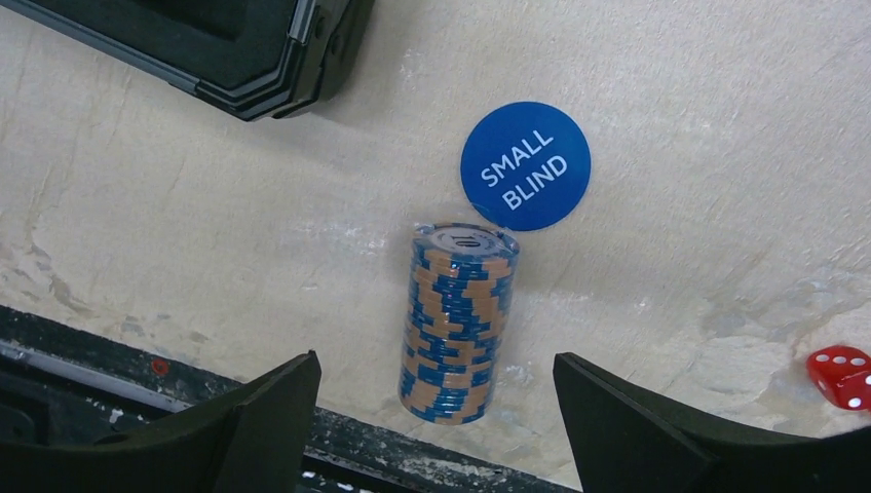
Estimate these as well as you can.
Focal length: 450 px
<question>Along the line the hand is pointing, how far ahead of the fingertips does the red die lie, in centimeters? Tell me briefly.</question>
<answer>Roughly 1.2 cm.</answer>
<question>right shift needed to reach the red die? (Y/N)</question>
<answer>Y</answer>
